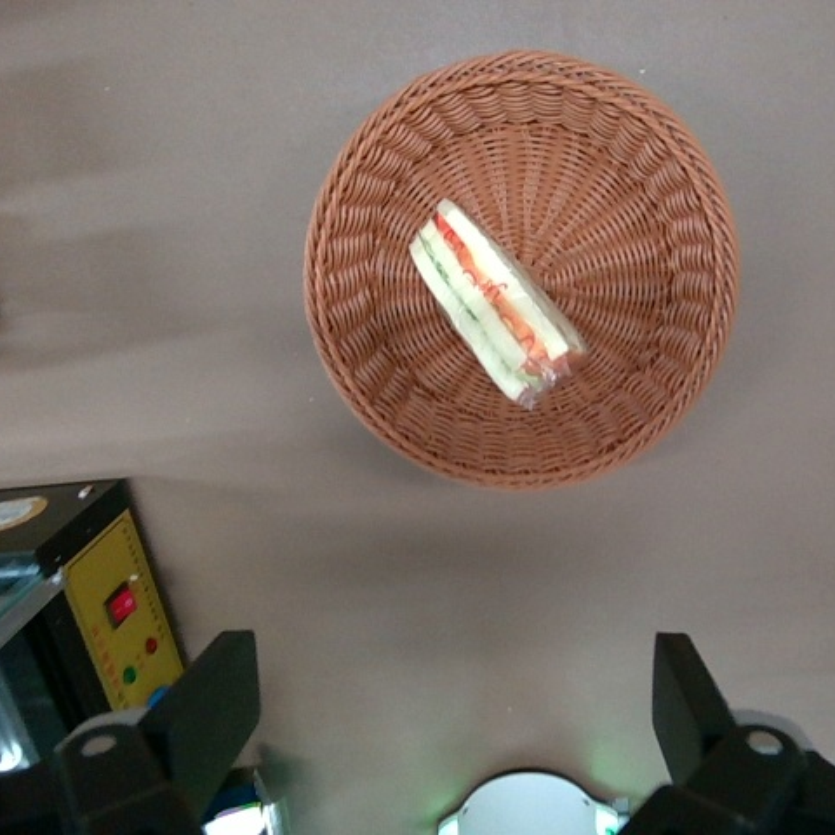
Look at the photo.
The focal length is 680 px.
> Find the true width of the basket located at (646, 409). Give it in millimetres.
292
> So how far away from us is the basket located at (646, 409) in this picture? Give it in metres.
0.502
